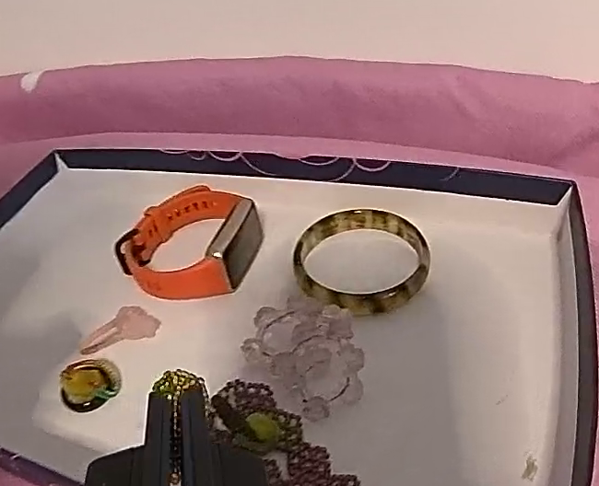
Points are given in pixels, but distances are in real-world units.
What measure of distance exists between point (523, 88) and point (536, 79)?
0.43 inches

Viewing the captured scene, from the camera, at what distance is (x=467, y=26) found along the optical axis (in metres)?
0.304

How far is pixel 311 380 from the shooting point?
207 millimetres

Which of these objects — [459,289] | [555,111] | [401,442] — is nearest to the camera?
[401,442]

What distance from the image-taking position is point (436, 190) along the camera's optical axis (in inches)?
10.47

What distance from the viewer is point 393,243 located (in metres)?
0.264

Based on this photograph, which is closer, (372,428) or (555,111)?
(372,428)

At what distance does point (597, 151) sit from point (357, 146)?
14.4 cm

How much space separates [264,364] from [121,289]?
0.288 feet

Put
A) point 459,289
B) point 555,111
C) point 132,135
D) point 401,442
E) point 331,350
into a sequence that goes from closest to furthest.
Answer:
point 401,442, point 331,350, point 459,289, point 555,111, point 132,135

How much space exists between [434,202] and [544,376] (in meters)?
0.101

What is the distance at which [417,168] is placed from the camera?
0.264 meters

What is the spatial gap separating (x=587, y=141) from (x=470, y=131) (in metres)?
0.071

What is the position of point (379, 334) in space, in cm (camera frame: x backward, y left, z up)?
(-22.5, -3.3, -3.6)

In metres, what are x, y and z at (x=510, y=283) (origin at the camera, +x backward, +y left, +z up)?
(-0.237, -0.094, -0.017)

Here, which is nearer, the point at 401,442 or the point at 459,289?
the point at 401,442

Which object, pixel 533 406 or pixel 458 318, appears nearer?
pixel 533 406

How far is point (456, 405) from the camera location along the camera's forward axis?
196 millimetres

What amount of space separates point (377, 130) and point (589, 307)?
18.3 cm

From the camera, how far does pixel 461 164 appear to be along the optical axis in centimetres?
25.9

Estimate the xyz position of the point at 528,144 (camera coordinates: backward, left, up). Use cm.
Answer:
(-30.6, -13.4, 5.7)

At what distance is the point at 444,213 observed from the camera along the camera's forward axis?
26.7cm

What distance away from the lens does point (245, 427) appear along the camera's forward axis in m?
0.191
